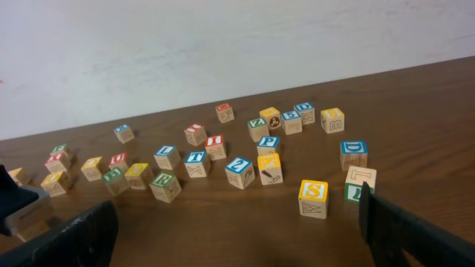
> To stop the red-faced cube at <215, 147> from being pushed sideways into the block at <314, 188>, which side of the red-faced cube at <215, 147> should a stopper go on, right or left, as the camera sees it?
right
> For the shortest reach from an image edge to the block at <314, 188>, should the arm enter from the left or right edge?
right
